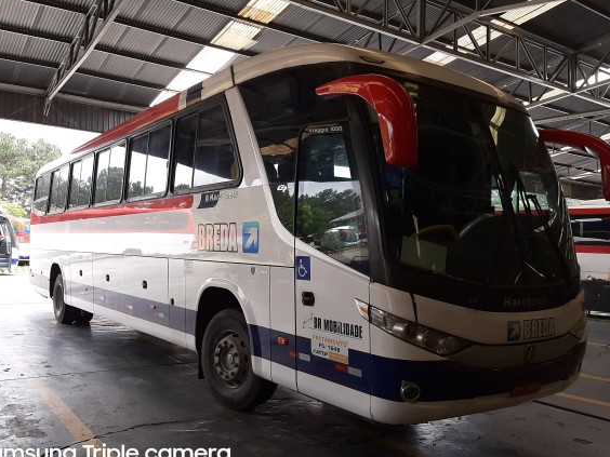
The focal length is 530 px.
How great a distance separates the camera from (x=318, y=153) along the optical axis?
401cm

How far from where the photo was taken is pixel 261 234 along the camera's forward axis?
4470 mm

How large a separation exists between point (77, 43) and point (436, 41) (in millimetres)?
8969

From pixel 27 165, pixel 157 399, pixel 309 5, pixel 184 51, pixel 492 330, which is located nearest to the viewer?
pixel 492 330

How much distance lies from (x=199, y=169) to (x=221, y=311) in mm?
1488

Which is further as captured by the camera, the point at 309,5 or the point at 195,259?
the point at 309,5

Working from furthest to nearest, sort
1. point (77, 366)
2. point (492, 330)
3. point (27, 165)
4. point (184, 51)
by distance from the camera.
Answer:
point (27, 165), point (184, 51), point (77, 366), point (492, 330)

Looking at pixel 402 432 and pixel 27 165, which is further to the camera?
pixel 27 165

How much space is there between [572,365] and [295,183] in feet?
8.31

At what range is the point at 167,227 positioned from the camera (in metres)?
6.00

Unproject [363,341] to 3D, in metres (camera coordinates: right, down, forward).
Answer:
(0.39, 0.75, 3.48)

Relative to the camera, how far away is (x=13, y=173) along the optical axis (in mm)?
44552

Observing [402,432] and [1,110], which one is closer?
[402,432]

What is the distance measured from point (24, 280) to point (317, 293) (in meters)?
20.2

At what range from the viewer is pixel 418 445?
425 centimetres

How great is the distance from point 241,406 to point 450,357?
7.39ft

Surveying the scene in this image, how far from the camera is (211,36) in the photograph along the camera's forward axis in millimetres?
13195

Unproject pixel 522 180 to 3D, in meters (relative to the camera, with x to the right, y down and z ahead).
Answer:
(1.66, -0.36, 4.01)

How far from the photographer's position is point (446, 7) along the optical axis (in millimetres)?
11243

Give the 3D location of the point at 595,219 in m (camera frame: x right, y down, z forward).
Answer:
(8.63, -0.26, 15.68)

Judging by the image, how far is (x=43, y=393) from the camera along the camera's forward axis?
212 inches

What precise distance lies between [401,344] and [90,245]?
6.29 meters

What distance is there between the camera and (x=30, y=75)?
628 inches
